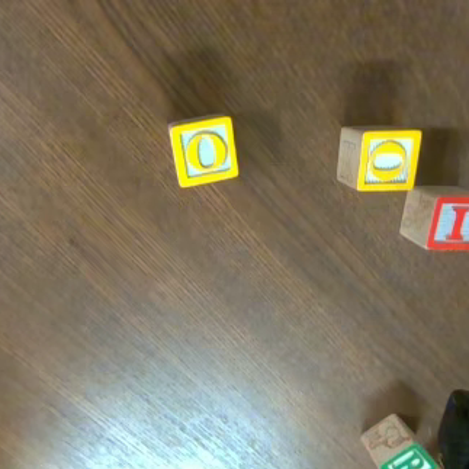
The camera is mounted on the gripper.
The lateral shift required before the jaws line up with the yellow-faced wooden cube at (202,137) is 0.012 meters right.
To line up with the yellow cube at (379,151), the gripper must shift right.
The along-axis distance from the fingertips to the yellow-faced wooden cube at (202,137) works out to 0.163 meters.
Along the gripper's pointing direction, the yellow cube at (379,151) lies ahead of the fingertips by 0.166 meters.
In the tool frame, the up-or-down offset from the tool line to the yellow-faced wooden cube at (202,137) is 0.026 meters up.
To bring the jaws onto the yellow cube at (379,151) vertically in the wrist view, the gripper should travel 0.018 meters up.
